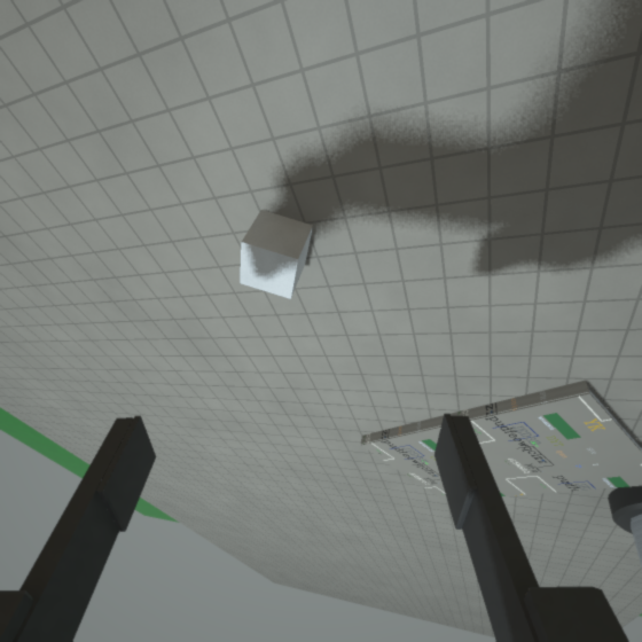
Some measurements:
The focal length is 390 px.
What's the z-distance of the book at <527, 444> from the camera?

30.7cm.

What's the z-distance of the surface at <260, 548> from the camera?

94.6cm.

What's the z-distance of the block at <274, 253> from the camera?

19.7cm.

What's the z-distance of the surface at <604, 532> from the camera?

41.7cm.

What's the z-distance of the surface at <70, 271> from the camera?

30.0cm.

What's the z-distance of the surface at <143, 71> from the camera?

17.6cm.

